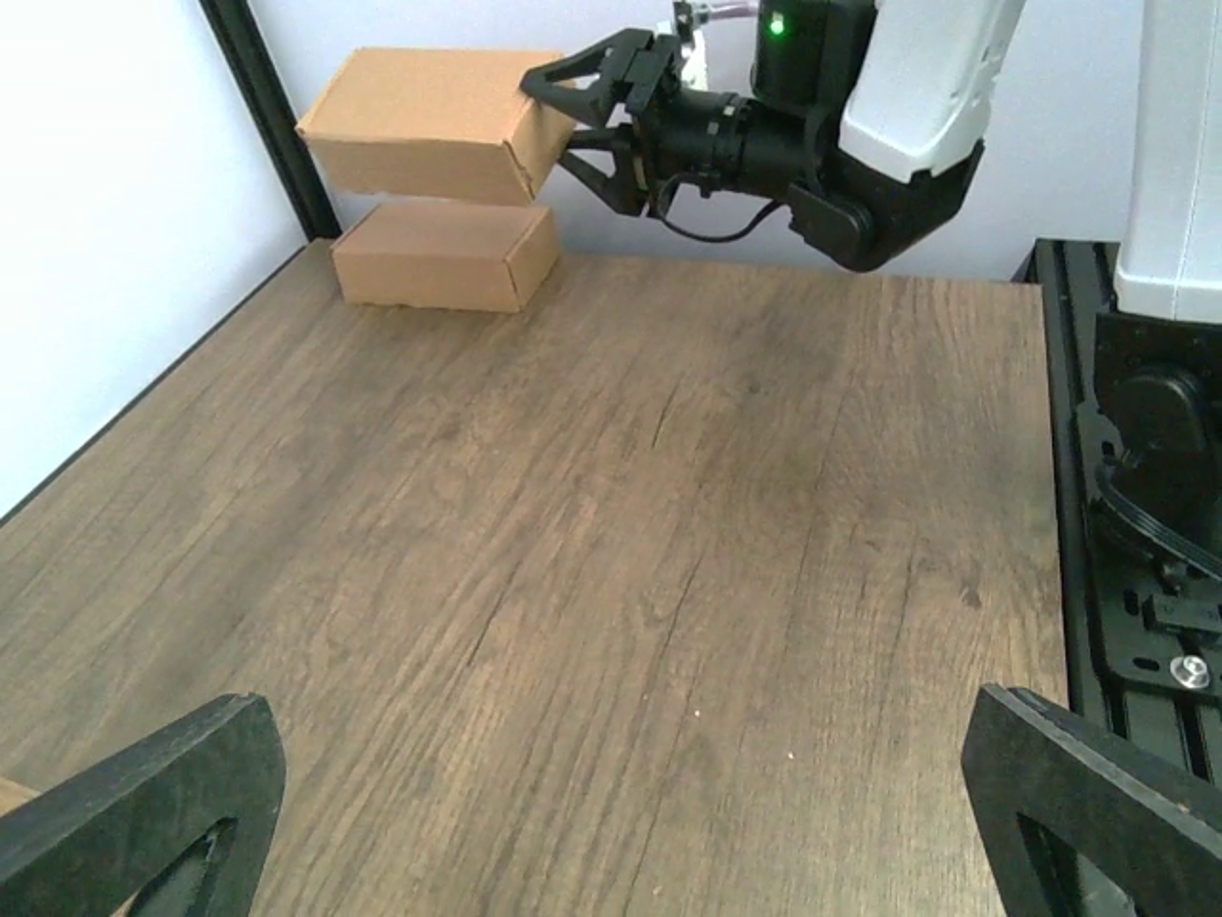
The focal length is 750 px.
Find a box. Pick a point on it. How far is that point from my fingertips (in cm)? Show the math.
Where the fingertips would meet: pixel (623, 737), depth ≈ 9.5 cm
Box: pixel (413, 123), depth ≈ 50.3 cm
Ahead = object depth − fingertip depth = 50.3 − 9.5 = 40.8 cm
Right of the fingertips ≈ -14.0 cm
Down from the fingertips ≈ -26.6 cm
Total distance = √(ahead² + right² + down²) = √(40.8² + (-14.0)² + (-26.6)²) = 50.7 cm
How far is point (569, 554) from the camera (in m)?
0.458
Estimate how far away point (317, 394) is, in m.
0.609
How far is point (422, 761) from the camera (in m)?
0.378
